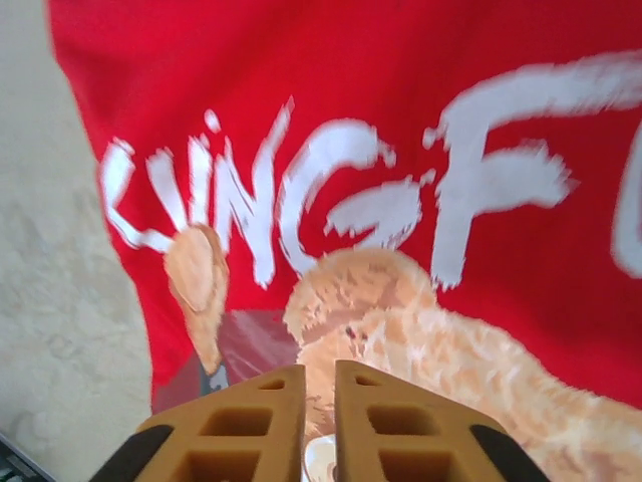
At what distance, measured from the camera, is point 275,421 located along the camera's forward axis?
0.066m

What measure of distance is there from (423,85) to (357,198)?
0.126 ft

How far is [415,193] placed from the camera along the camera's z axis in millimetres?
120

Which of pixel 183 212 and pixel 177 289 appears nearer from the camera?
pixel 183 212

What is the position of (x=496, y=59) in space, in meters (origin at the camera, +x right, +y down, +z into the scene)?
(0.048, -0.048, 0.106)

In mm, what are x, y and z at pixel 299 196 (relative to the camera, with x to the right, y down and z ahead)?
(-6, -14, 133)

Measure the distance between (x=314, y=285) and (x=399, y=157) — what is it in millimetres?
52

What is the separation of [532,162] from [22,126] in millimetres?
317

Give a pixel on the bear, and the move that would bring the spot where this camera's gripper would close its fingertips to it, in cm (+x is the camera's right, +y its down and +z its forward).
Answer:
(431, 356), offset (3.6, 0.5, 3.5)

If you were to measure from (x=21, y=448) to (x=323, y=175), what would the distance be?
1.412ft

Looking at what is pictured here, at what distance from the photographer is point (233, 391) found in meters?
0.076

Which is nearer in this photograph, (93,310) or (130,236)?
(130,236)

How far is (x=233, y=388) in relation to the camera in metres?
0.078

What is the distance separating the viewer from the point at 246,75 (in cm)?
13.4

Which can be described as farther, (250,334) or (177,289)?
(177,289)

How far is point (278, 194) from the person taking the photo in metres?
0.135

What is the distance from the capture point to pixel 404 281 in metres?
0.128

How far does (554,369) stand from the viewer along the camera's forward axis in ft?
0.365
